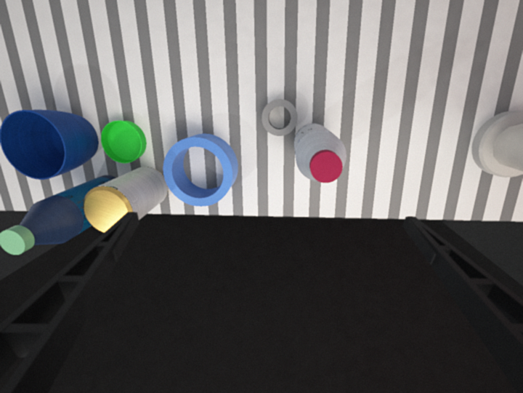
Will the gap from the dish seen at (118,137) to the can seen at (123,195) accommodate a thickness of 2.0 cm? no
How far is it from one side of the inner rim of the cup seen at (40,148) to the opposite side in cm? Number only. 8.9
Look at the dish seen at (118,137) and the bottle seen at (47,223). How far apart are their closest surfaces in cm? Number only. 3.5
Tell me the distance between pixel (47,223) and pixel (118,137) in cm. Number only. 17.0
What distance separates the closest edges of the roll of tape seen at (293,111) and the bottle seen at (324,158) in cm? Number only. 0.8
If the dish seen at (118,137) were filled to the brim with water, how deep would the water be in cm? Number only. 1.4
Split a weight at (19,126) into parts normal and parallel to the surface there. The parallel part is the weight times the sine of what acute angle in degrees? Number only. 88
